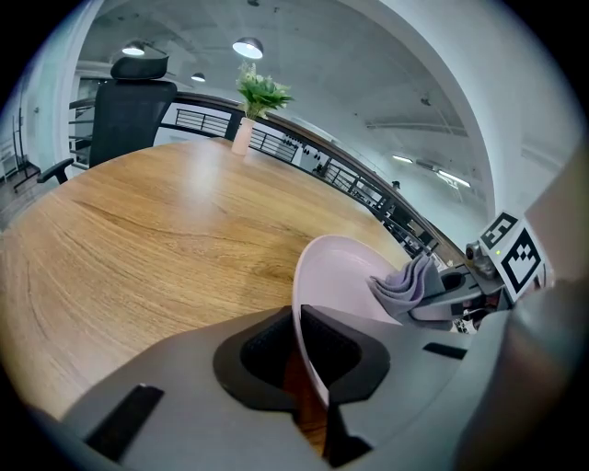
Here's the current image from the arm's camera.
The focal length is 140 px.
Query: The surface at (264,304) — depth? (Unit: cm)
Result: 11.5 cm
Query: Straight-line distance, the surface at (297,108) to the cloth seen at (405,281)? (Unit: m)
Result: 6.081 m
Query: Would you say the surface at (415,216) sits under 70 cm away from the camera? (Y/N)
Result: N
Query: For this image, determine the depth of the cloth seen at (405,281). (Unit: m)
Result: 0.155 m
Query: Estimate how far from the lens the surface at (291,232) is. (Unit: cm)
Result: 21.9 cm
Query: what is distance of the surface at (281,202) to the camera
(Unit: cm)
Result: 28.3 cm
